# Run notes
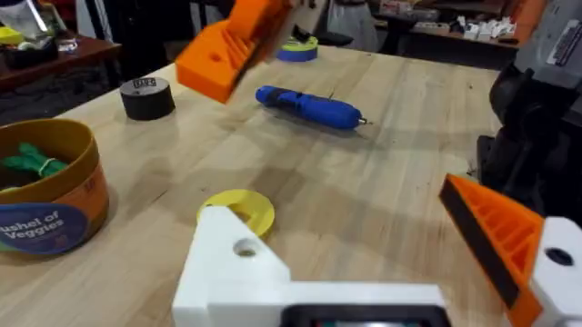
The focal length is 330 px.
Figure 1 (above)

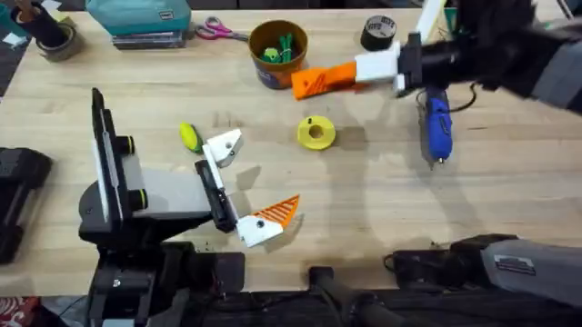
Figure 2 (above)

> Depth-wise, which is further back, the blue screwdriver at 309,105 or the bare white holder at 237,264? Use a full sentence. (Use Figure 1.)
Seen from the camera, of the blue screwdriver at 309,105 and the bare white holder at 237,264 the further one is the blue screwdriver.
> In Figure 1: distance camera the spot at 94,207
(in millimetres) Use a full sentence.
Seen from the camera, the spot at 94,207 lies at a depth of 354 millimetres.
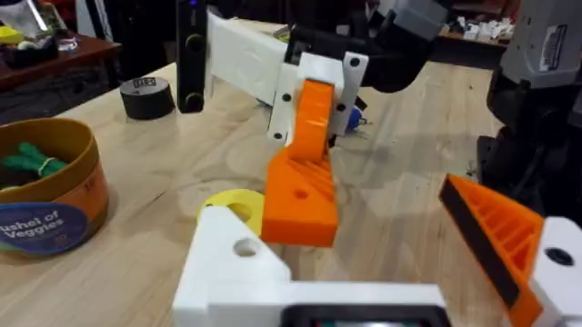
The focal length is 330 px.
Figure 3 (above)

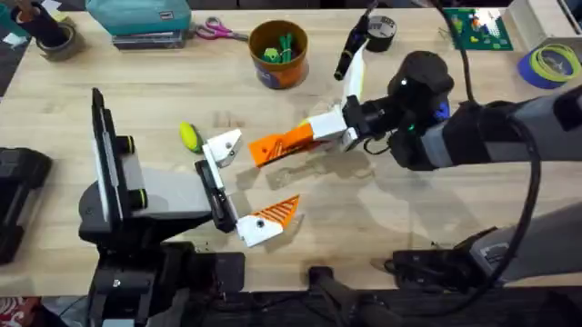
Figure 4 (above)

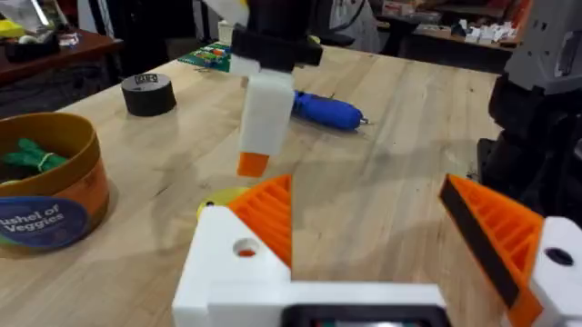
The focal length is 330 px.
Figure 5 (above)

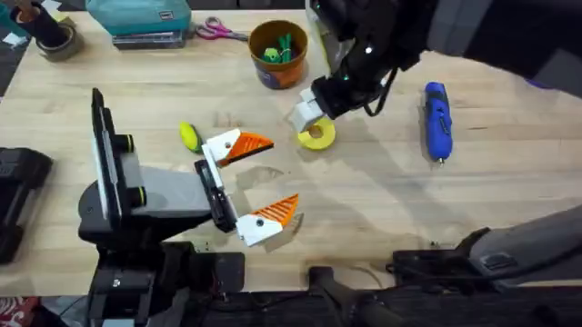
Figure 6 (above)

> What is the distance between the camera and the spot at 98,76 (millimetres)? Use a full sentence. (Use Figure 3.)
The z-distance from the camera to the spot at 98,76 is 3066 millimetres.
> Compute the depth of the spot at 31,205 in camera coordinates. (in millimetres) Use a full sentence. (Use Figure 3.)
Along the camera's viewing axis, the spot at 31,205 is 296 millimetres out.
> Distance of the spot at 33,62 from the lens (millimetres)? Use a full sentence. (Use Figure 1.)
The spot at 33,62 lies at roughly 1096 millimetres from the camera.
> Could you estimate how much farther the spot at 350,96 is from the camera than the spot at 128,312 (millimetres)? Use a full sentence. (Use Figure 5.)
Depth-wise, the spot at 350,96 exceeds the spot at 128,312 by 391 millimetres.
